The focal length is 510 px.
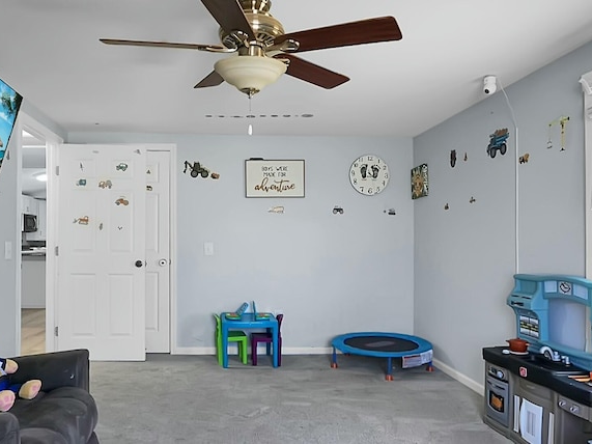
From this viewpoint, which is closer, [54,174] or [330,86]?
[330,86]

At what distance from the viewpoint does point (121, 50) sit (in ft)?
9.27

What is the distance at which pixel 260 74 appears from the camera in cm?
202

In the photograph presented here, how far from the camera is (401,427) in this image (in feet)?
10.5

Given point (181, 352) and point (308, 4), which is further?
point (181, 352)

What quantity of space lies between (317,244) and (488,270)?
6.15 ft

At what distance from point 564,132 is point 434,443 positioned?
1.96 m

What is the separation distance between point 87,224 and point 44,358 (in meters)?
2.42

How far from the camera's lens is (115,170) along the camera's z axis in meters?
4.80

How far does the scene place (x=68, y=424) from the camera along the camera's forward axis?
2122mm

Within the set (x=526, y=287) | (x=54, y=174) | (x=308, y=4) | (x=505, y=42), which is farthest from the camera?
(x=54, y=174)

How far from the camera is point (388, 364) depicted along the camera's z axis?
4305 mm

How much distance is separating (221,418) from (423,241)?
2.70 metres

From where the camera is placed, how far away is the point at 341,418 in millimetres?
3364

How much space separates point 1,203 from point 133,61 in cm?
141

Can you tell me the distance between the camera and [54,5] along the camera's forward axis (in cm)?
228

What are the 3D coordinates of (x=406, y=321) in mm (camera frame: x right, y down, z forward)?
(1154, 1031, 5313)

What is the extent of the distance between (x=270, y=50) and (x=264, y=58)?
67 mm

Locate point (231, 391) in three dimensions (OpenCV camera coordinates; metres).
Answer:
(-0.50, 1.31, 3.92)

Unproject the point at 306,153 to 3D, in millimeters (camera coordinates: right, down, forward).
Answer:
(106, -712, 5245)

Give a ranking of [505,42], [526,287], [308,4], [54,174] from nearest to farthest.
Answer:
[308,4]
[505,42]
[526,287]
[54,174]

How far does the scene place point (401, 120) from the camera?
4605 mm

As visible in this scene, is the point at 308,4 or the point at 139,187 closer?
the point at 308,4
